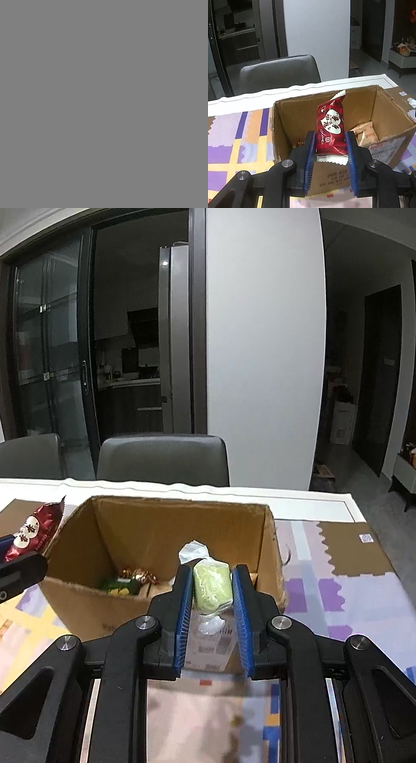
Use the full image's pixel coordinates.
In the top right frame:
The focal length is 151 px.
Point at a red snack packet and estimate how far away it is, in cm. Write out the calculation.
Position in the image: (330, 126)
Edges: (316, 123), (344, 122)
Apparent size = √((344 − 316)² + (123 − 122)²) = 28 px
True size ≈ 2.2 cm
Distance from the camera = focal length × true size ÷ apparent size = 151 × 2.2 ÷ 28 = 11.9 cm
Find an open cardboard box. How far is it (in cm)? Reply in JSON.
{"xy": [390, 117], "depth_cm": 30.3}
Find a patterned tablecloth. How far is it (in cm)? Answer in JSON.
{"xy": [209, 151], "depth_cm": 33.4}
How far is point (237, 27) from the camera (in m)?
2.75
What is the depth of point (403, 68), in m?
2.24
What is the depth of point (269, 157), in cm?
34.6
